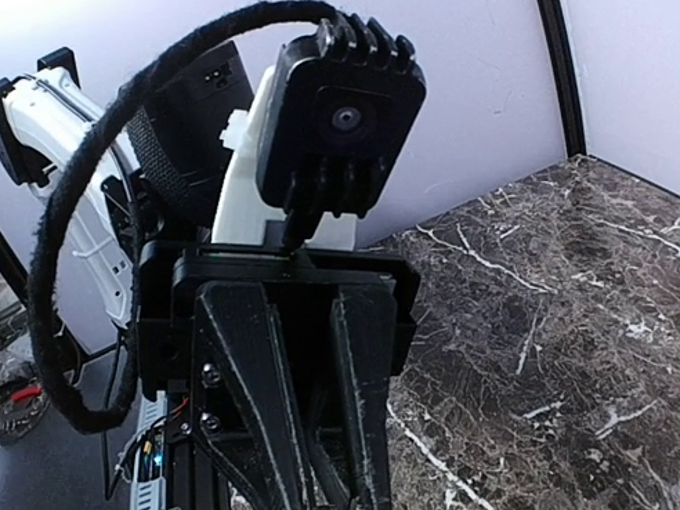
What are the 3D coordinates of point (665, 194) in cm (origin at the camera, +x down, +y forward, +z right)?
(-9.8, 59.4, 48.8)

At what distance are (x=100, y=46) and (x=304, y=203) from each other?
2.046ft

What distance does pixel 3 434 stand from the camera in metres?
0.65

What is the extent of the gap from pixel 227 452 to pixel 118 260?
1.260 ft

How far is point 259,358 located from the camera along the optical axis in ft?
0.40

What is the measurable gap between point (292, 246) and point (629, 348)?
0.41 meters

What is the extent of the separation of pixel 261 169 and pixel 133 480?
0.52m

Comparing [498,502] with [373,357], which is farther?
[498,502]

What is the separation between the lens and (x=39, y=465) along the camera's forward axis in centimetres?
55.9

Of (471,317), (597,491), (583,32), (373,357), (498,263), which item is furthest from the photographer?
(583,32)

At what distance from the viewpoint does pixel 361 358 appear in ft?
0.43

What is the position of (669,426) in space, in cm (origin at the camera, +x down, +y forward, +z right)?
(14.5, 32.4, 28.8)

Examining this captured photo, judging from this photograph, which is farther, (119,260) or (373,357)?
(119,260)

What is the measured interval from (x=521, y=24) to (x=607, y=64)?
0.17 metres

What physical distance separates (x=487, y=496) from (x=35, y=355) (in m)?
0.36

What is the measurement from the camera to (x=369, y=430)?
11.5 cm

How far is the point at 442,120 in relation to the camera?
0.76 metres

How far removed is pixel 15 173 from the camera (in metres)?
0.38

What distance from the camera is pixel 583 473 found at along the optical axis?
32.7cm

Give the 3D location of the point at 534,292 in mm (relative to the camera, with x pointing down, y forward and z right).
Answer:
(43, 535, 233)

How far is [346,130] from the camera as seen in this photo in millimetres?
117

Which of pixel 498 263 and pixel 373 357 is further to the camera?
pixel 498 263

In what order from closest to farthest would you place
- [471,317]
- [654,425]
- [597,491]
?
[597,491] → [654,425] → [471,317]
